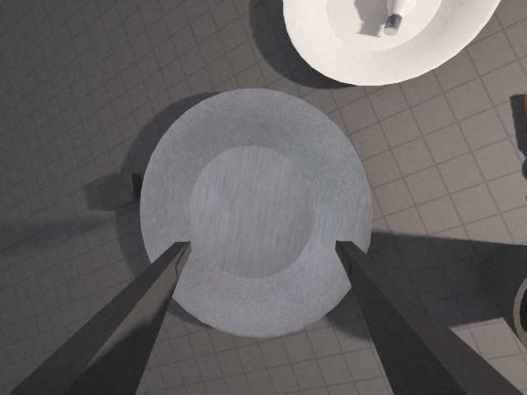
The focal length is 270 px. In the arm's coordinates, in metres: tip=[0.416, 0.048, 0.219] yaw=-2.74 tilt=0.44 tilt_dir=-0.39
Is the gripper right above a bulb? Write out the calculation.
Bulb: pixel (397, 15)
Spot straight below the gripper: (303, 222)
Error right in the picture ≈ 0.082 m
Error up in the picture ≈ 0.175 m
Picture right, in the arm's axes = (cos(yaw), sin(yaw)) = (cos(-2.74), sin(-2.74)) = (-0.920, -0.391)
Picture up, in the arm's axes = (-sin(yaw), cos(yaw)) = (0.391, -0.920)
Move = error right × picture right + error up × picture up = 0.082 × (-0.920, -0.391) + 0.175 × (0.391, -0.920) = (-0.007, -0.193) m
New position = tip + move = (0.416, 0.048) + (-0.007, -0.193) = (0.409, -0.145) m
Distance to move = √((-0.007)² + (-0.193)²) = 0.193 m
Lined up (within 0.02 m)? 0.193 ≥ 0.02, so no
